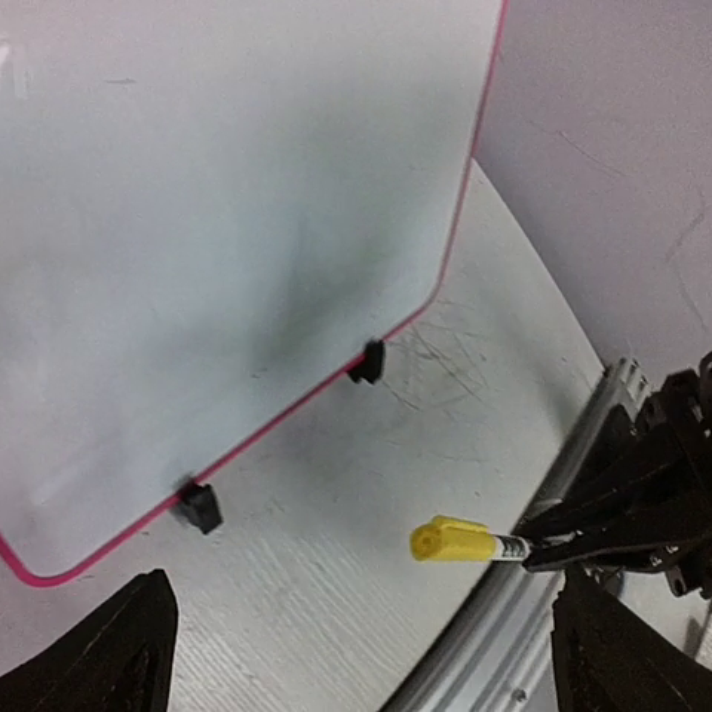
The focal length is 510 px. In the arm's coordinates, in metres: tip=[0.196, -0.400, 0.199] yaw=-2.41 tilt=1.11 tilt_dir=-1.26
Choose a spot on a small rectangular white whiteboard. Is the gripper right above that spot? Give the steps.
Small rectangular white whiteboard: pixel (174, 203)
Spot straight below the gripper: (132, 587)
Gap right in the picture ~ -0.046 m (as if seen from straight overhead; perspective puts the point's pixel right of the landing spot)
Gap up in the picture ~ 0.116 m
Picture right, in the arm's axes = (cos(yaw), sin(yaw)) = (cos(-2.41), sin(-2.41)) = (-0.744, -0.668)
Picture up, in the arm's axes = (-sin(yaw), cos(yaw)) = (0.668, -0.744)
Move = gap right * picture right + gap up * picture up = -0.046 * (-0.744, -0.668) + 0.116 * (0.668, -0.744) = (0.112, -0.056) m
Target = tip + move = (0.196, -0.400) + (0.112, -0.056) = (0.308, -0.456) m
Distance to move = sqrt(0.112**2 + (-0.056)**2) = 0.125 m
Lined up (within 0.02 m)? 0.125 >= 0.02, so no
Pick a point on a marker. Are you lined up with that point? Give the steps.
Marker: pixel (444, 540)
Spot straight below the gripper: (132, 587)
Gap right in the picture ~ 0.049 m
Gap up in the picture ~ 0.020 m
Picture right, in the arm's axes = (cos(yaw), sin(yaw)) = (cos(-2.41), sin(-2.41)) = (-0.744, -0.668)
Picture up, in the arm's axes = (-sin(yaw), cos(yaw)) = (0.668, -0.744)
Move = gap right * picture right + gap up * picture up = 0.049 * (-0.744, -0.668) + 0.020 * (0.668, -0.744) = (-0.023, -0.048) m
Target = tip + move = (0.196, -0.400) + (-0.023, -0.048) = (0.173, -0.448) m
Distance to move = sqrt((-0.023)**2 + (-0.048)**2) = 0.053 m
Lined up (within 0.02 m)? 0.053 >= 0.02, so no
